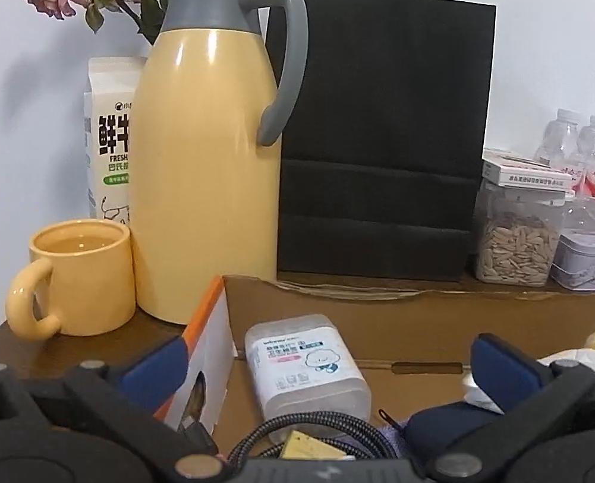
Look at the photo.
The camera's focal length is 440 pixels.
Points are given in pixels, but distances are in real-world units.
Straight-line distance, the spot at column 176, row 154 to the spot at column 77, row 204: 15.1 inches.
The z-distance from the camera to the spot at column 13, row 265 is 26.4 inches.
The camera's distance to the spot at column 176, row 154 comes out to 13.2 inches.
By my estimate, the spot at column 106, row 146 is 16.4 inches from the camera.
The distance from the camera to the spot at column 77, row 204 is 24.7 inches.
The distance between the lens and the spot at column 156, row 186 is 13.7 inches.
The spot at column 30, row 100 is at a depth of 22.8 inches.
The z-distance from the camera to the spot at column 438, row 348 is 12.8 inches.
